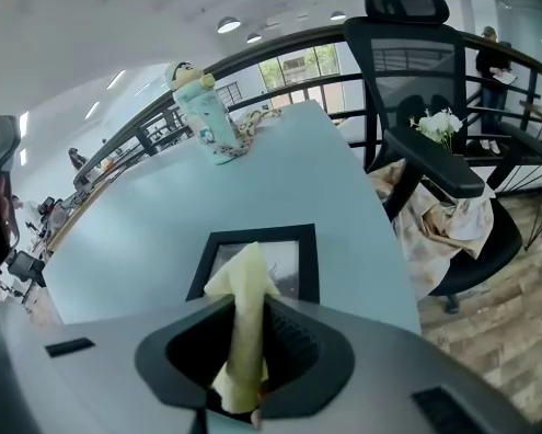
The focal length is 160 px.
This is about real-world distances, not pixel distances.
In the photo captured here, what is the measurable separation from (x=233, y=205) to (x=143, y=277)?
159 mm

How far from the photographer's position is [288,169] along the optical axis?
25.1 centimetres

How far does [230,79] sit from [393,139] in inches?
261.91

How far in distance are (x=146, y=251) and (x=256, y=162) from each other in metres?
0.242

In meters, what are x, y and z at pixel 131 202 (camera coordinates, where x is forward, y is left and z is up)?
(0.361, 0.388, 0.039)

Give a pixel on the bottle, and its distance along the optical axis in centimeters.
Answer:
[210, 118], 25.7 centimeters

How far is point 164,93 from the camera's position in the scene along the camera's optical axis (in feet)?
2.218

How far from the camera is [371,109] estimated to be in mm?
680

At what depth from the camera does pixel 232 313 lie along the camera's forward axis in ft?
0.287

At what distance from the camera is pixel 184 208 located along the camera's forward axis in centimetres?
25.4

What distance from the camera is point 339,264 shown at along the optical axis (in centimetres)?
13.3

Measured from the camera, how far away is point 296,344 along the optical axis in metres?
0.066

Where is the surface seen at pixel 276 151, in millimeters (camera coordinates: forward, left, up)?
(302, -12, 125)

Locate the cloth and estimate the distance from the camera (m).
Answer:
[245, 306], 0.088 m

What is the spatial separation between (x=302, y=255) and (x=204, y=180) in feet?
0.843

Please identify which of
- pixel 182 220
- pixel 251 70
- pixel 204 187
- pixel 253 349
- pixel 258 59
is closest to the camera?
pixel 253 349

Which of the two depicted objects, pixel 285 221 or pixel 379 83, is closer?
pixel 285 221

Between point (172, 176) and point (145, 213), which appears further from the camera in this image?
point (172, 176)

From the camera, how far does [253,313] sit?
89 millimetres
